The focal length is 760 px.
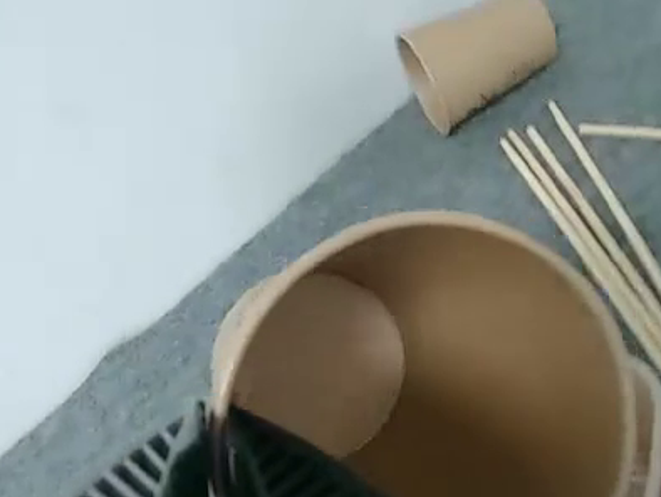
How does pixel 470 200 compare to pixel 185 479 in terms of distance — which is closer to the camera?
pixel 185 479

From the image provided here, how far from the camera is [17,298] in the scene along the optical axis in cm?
55.7

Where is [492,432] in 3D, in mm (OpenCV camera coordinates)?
(36, 41, 170)

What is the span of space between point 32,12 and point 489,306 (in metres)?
0.380

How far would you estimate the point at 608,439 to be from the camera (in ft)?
0.465

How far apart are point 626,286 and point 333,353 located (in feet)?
0.807

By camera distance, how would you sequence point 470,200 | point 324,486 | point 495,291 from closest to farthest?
point 324,486
point 495,291
point 470,200

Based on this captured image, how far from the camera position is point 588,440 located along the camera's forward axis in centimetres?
14.6

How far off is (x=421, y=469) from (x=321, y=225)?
0.366 meters

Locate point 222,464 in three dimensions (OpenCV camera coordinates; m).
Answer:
(-0.017, 0.034, 0.117)

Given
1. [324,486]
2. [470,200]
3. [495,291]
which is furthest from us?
[470,200]

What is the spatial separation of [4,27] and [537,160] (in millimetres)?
320

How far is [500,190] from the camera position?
45.6cm

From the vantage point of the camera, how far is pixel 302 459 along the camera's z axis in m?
0.107

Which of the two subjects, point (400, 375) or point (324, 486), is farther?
point (400, 375)

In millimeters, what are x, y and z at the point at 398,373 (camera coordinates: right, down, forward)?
(18, 33, 201)

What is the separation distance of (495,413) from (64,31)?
1.278 feet

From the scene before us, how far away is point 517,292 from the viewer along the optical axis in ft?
0.509

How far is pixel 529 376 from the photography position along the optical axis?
0.530ft

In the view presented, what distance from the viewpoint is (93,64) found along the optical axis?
48.2cm

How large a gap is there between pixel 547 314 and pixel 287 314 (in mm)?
68

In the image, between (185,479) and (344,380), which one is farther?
(344,380)

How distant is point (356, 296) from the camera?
197 millimetres
